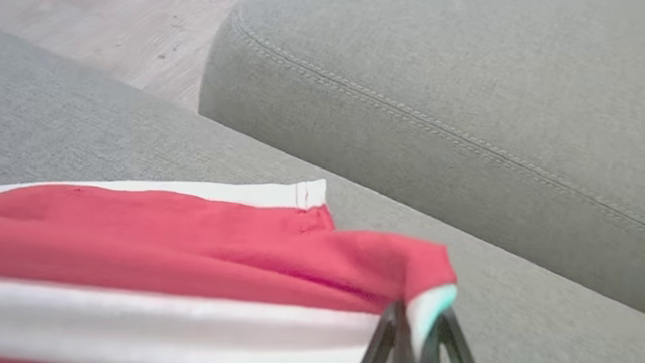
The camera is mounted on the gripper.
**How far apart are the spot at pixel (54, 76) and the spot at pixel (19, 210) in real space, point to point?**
Approx. 0.13 m

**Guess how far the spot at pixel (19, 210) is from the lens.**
Approx. 0.23 m

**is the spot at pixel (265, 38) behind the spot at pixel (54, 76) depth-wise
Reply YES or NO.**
YES

